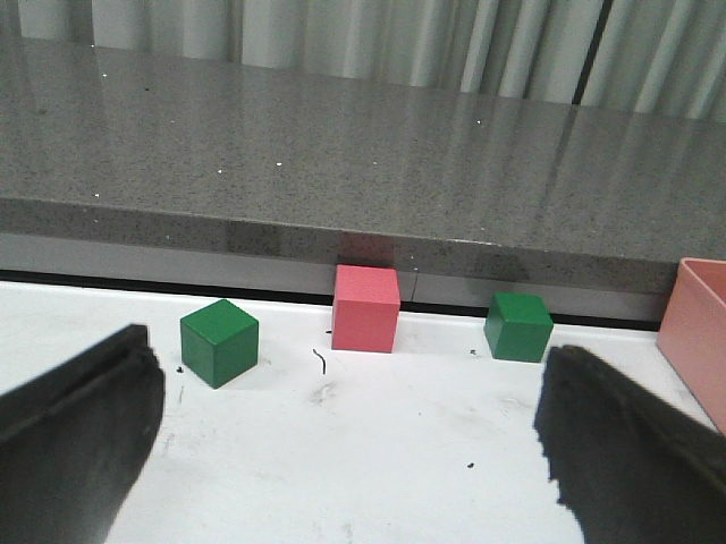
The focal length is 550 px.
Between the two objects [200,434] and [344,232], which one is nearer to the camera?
[200,434]

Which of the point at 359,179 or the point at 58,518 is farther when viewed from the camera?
the point at 359,179

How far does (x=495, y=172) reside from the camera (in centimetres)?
74.1

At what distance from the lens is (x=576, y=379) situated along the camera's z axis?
9.4 cm

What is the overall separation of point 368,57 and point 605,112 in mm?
480

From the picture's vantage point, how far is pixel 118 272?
577 millimetres

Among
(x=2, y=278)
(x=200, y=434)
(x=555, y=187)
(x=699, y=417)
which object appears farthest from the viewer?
(x=555, y=187)

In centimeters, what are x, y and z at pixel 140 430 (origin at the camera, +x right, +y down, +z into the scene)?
(-3.8, 3.1, 9.5)

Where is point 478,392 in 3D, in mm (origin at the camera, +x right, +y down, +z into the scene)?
(105, 134, 513)

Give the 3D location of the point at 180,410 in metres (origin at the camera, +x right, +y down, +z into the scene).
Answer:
(-0.148, 0.133, 0.452)

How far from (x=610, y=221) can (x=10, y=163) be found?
66.2 centimetres

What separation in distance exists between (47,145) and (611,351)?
663 millimetres

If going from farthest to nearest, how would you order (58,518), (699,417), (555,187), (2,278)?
1. (555,187)
2. (2,278)
3. (699,417)
4. (58,518)

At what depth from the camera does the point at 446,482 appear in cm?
42.6

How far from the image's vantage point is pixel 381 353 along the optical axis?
544 mm

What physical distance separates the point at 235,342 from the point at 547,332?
29.4 centimetres

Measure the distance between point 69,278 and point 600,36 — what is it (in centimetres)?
103.2

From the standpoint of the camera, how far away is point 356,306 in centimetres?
51.3

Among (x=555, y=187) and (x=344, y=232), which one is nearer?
(x=344, y=232)

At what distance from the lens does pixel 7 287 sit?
0.559m

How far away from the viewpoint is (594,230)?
624 mm

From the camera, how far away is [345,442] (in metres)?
0.446

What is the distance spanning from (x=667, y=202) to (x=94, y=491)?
78.1 cm
